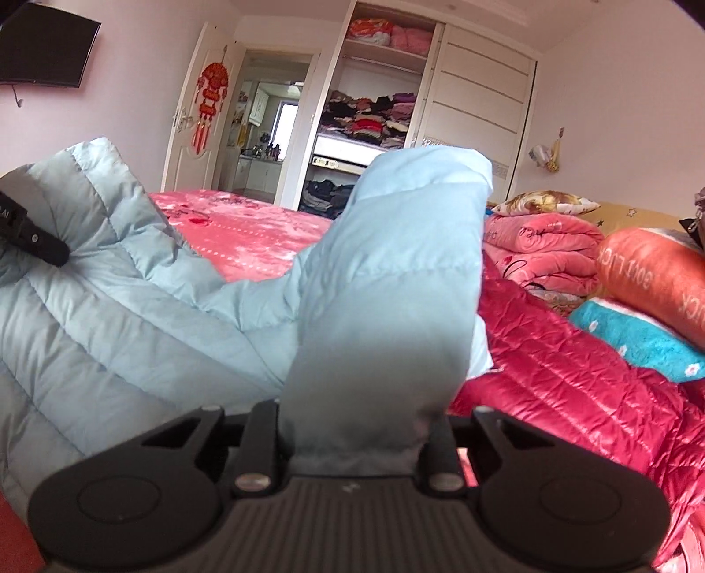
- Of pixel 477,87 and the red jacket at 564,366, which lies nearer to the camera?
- The closer one is the red jacket at 564,366.
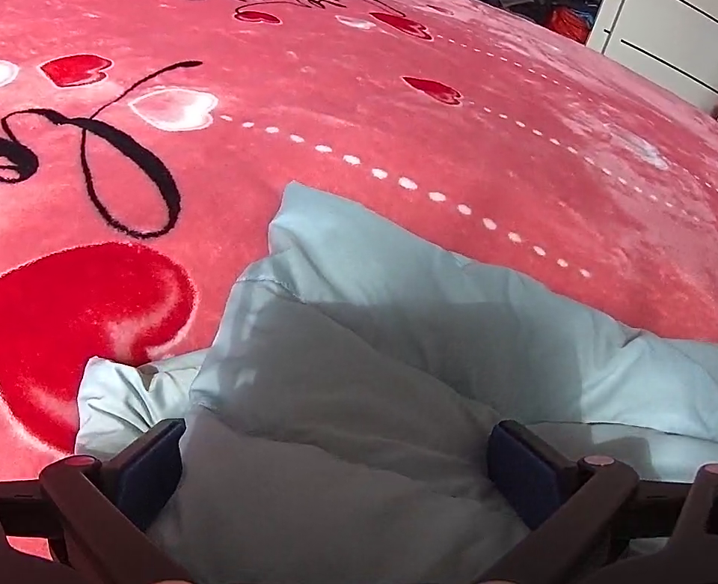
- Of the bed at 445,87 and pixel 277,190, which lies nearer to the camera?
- The closer one is pixel 277,190.
